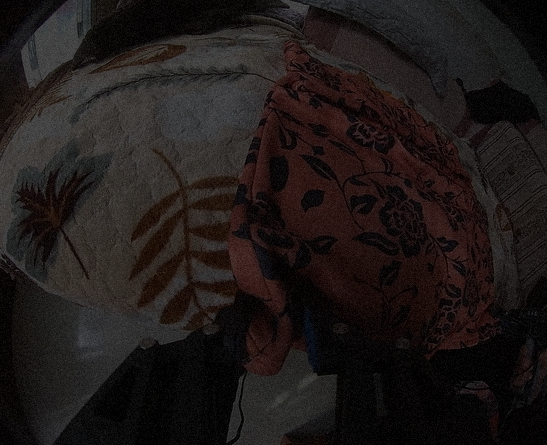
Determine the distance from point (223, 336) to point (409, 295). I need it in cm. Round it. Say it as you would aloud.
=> sixteen centimetres
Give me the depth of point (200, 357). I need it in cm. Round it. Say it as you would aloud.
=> six centimetres
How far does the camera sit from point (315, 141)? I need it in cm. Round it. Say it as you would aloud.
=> sixteen centimetres
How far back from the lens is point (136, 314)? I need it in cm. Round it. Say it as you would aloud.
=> twelve centimetres
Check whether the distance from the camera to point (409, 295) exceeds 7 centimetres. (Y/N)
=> Y
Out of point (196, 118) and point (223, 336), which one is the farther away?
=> point (196, 118)
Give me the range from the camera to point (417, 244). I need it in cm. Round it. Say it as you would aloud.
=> seventeen centimetres
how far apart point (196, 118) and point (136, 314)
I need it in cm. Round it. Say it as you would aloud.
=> sixteen centimetres
